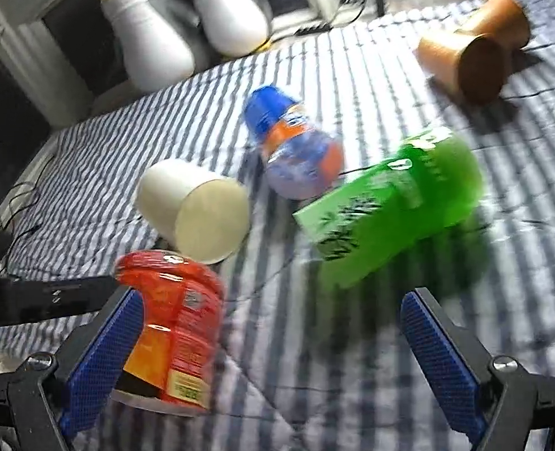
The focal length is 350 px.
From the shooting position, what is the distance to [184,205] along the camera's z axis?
26.1 cm

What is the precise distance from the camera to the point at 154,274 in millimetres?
204

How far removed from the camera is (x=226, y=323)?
10.36 inches

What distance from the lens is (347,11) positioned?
1.875 ft

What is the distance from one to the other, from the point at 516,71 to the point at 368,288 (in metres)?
0.295

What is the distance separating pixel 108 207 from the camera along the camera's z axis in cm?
44.8

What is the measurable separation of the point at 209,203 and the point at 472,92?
26.5 centimetres

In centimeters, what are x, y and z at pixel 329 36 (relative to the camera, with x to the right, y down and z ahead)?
(8.6, -30.4, 50.4)

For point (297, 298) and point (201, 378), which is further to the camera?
point (297, 298)

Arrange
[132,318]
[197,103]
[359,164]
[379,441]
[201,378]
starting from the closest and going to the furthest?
[132,318] < [379,441] < [201,378] < [359,164] < [197,103]

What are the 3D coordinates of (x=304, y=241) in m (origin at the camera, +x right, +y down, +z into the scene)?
(0.022, 0.013, 0.284)

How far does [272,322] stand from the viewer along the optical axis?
24.9 cm

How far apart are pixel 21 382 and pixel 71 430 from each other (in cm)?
1.7

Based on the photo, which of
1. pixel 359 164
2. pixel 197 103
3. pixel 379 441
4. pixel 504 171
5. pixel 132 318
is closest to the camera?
pixel 132 318

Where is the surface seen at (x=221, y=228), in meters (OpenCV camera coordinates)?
(-0.048, 0.003, 0.294)

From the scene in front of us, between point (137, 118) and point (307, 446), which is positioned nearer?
point (307, 446)

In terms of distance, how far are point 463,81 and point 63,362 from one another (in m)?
0.349

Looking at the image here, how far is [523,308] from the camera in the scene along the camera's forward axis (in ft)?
0.580

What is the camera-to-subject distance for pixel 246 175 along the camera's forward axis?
36.8 centimetres

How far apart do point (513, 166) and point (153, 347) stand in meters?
0.293

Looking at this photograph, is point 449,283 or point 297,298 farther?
point 297,298

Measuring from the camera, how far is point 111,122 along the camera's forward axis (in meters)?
0.648

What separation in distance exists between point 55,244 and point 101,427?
31.5 centimetres
